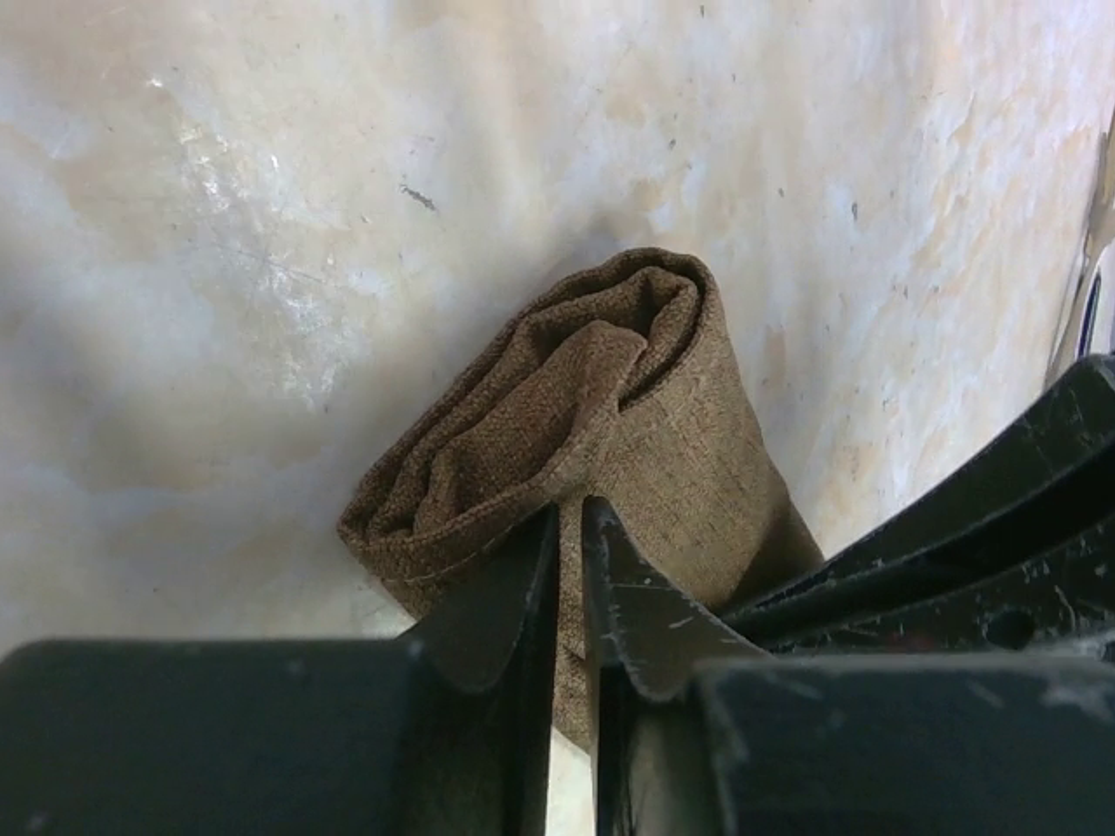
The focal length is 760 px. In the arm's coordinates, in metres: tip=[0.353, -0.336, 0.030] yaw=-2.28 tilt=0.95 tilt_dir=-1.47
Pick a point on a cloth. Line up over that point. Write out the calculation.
Cloth: pixel (596, 408)
Going straight down, the gripper lands at: (525, 499)
Gap right in the picture ≈ -0.005 m (measured parallel to the ground, though from here the point appears right of the landing spot)
Gap up in the picture ≈ 0.025 m
Picture right, in the arm's axes = (cos(yaw), sin(yaw)) = (cos(-2.28), sin(-2.28)) = (-0.651, -0.759)
Picture up, in the arm's axes = (-sin(yaw), cos(yaw)) = (0.759, -0.651)
Move = gap right × picture right + gap up × picture up = -0.005 × (-0.651, -0.759) + 0.025 × (0.759, -0.651) = (0.022, -0.012) m
Target = tip + move = (0.353, -0.336) + (0.022, -0.012) = (0.375, -0.348) m
Length of the move = √(0.022² + (-0.012)²) = 0.025 m
Lined up already (within 0.02 m)? 0.025 ≥ 0.02, so no
